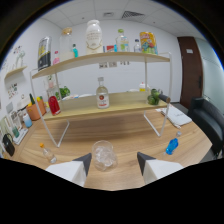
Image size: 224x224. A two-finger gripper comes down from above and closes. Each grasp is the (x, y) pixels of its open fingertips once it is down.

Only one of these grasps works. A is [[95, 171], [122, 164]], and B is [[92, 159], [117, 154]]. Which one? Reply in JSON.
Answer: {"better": "B", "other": "misses"}

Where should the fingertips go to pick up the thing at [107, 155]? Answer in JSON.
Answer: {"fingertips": [[91, 160], [118, 154]]}

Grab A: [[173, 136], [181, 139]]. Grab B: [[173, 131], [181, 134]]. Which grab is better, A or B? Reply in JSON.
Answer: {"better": "A", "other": "misses"}

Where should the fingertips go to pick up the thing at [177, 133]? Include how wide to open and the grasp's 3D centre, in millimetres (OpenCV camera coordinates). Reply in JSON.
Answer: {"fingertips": [[173, 138], [180, 137]], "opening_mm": 40, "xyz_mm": [275, 107, 283]}

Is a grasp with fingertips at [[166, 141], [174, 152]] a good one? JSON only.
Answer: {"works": false, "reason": "blocked"}

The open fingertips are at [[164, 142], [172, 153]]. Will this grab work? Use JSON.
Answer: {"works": false, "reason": "slips"}

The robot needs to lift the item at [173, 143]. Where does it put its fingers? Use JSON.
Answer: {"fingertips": [[168, 140], [176, 150]]}

